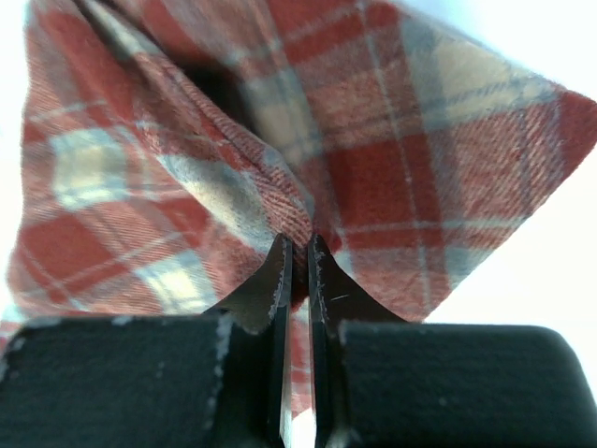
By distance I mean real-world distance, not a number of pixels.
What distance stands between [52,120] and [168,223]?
0.306ft

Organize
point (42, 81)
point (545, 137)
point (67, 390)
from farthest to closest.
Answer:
1. point (42, 81)
2. point (545, 137)
3. point (67, 390)

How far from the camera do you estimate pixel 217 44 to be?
0.587ft

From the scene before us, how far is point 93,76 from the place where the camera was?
0.659 ft

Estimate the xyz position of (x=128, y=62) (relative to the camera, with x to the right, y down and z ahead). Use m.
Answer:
(-0.088, -0.084, 0.193)

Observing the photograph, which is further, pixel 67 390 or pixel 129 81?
pixel 129 81

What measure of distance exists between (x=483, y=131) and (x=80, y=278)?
0.26 m

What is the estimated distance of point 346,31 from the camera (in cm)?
16.5

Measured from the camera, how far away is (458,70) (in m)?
0.16

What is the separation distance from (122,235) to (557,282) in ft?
0.81

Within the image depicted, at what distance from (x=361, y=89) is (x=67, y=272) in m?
0.23

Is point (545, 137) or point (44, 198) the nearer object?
point (545, 137)

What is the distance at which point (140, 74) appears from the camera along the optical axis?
19.4 cm

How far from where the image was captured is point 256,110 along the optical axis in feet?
0.61

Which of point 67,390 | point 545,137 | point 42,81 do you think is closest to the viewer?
point 67,390

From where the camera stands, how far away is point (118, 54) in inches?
7.57

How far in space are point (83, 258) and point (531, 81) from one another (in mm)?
276

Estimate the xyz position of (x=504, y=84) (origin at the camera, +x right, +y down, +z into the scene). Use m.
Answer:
(0.088, -0.060, 0.159)

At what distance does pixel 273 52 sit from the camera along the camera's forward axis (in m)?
0.17

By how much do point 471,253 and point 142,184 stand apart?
193 millimetres

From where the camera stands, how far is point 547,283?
0.17 meters

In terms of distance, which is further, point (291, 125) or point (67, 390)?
point (291, 125)

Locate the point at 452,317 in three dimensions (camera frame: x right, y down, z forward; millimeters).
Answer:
(86, 52, 209)
